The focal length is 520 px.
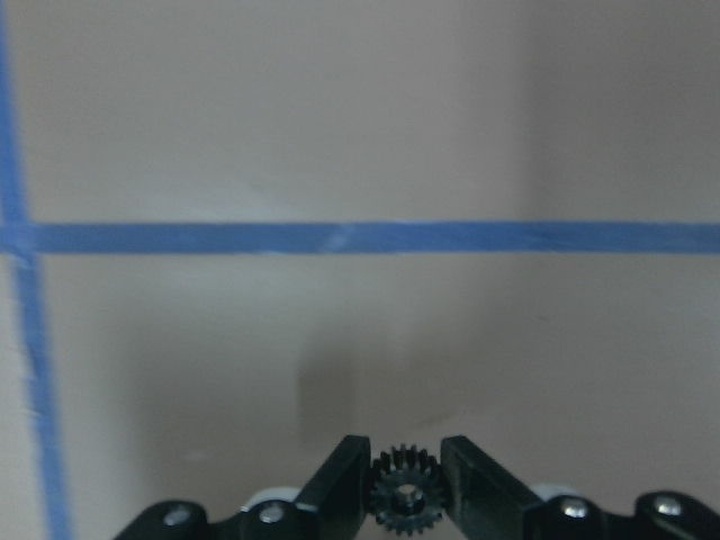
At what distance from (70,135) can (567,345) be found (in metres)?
0.18

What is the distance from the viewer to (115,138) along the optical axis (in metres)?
0.17

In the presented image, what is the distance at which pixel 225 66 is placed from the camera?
0.532ft

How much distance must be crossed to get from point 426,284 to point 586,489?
93 millimetres

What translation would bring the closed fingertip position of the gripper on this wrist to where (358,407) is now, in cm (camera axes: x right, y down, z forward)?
(-1.4, -1.1, 1.8)

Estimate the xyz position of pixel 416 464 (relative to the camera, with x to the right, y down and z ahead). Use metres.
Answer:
(0.014, 0.049, 0.133)

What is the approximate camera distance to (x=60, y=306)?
0.570 ft

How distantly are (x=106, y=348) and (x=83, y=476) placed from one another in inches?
1.89

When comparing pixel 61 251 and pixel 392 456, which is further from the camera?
pixel 61 251

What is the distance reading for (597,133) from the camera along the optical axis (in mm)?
165

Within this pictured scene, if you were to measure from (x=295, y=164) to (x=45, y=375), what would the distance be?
111 mm

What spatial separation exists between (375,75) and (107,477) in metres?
0.16

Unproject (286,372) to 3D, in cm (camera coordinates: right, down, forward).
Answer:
(-2.6, 3.4, 17.7)

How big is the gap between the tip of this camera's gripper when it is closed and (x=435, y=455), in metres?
0.02

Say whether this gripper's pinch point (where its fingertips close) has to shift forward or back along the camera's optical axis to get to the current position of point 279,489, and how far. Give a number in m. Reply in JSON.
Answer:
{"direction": "forward", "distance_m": 0.023}

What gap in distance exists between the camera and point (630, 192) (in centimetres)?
16.7

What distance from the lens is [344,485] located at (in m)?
0.12

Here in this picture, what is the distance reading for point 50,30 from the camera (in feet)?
0.53

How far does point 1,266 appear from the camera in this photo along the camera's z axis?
0.563 ft

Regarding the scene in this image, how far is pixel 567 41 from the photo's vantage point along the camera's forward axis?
0.16 meters

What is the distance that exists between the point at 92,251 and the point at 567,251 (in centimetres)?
15.5

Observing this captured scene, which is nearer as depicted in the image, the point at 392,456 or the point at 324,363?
the point at 392,456

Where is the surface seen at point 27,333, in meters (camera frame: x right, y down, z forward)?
(-0.113, 0.021, 0.175)

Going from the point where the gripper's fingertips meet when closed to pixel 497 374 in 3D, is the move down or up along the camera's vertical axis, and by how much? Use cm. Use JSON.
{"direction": "up", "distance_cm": 2.3}
